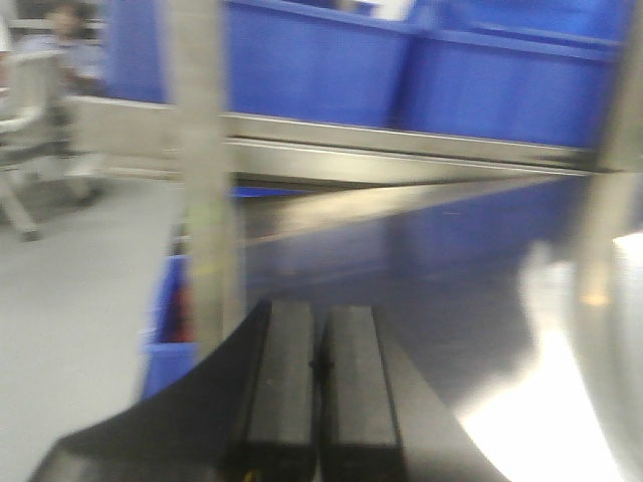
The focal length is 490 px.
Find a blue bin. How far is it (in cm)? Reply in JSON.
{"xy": [527, 85], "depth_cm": 74.8}
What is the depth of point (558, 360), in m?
0.343
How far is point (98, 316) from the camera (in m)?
2.458
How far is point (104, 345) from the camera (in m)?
2.245
